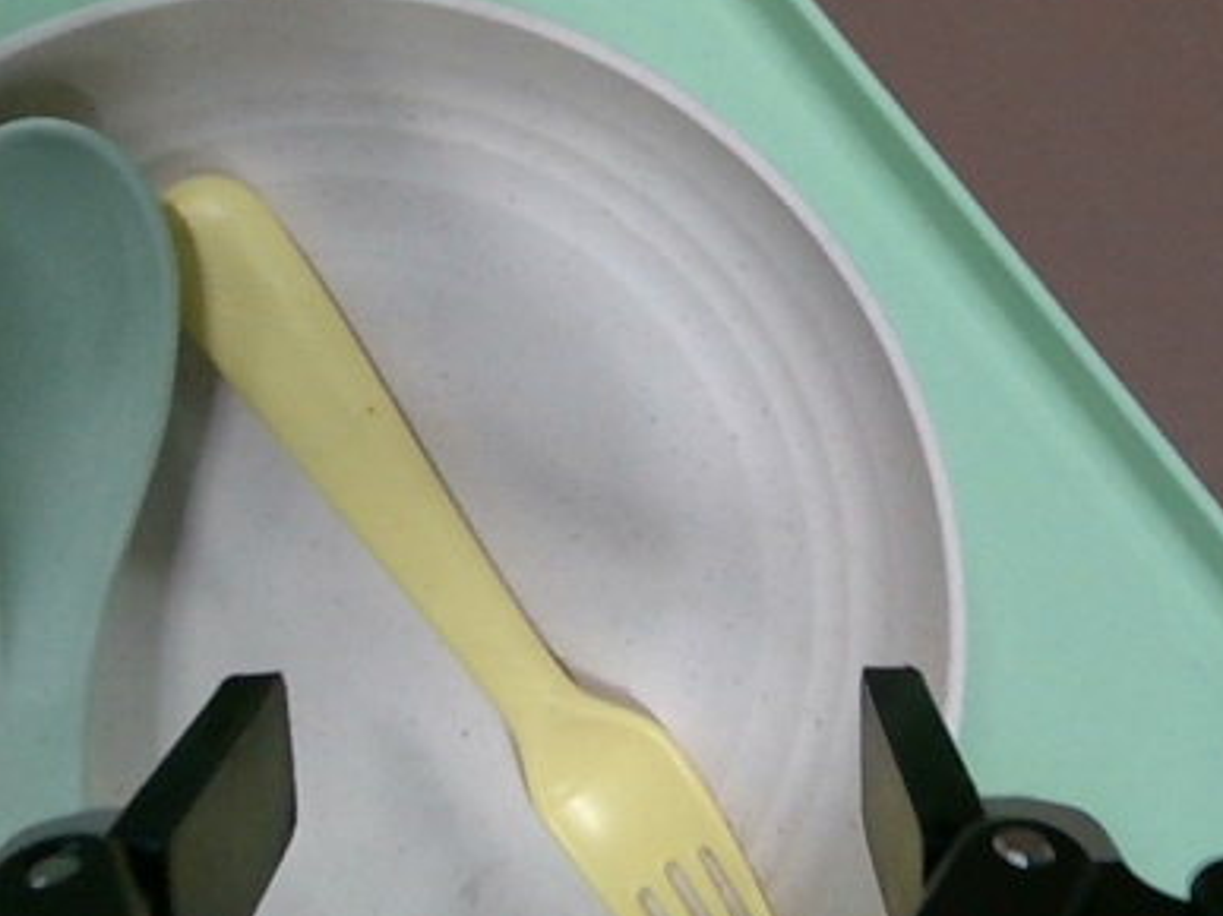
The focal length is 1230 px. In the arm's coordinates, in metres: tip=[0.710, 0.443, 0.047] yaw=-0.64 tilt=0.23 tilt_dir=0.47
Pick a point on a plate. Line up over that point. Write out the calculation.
Plate: at (646, 374)
Spot straight below the gripper: (568, 670)
Error right in the picture: about 0.013 m
Error up in the picture: about 0.047 m
Picture right, in the arm's axes = (cos(yaw), sin(yaw)) = (cos(-0.64), sin(-0.64)) = (0.802, -0.597)
Picture up, in the arm's axes = (-sin(yaw), cos(yaw)) = (0.597, 0.802)
Move = error right * picture right + error up * picture up = 0.013 * (0.802, -0.597) + 0.047 * (0.597, 0.802) = (0.038, 0.030) m
Goal = tip + move = (0.710, 0.443) + (0.038, 0.030) = (0.748, 0.473) m
Distance to move = sqrt(0.038^2 + 0.030^2) = 0.048 m
Already lined up (within 0.02 m)? 0.048 >= 0.02, so no
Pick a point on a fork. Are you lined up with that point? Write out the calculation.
Fork: at (620, 794)
Spot straight below the gripper: (568, 670)
Error right in the picture: about 0.008 m
Error up in the picture: about -0.020 m
Picture right, in the arm's axes = (cos(yaw), sin(yaw)) = (cos(-0.64), sin(-0.64)) = (0.802, -0.597)
Picture up, in the arm's axes = (-sin(yaw), cos(yaw)) = (0.597, 0.802)
Move = error right * picture right + error up * picture up = 0.008 * (0.802, -0.597) + (-0.020) * (0.597, 0.802) = (-0.006, -0.021) m
Goal = tip + move = (0.710, 0.443) + (-0.006, -0.021) = (0.704, 0.422) m
Distance to move = sqrt((-0.006)^2 + (-0.021)^2) = 0.022 m
Lined up (within 0.02 m)? 0.022 >= 0.02, so no
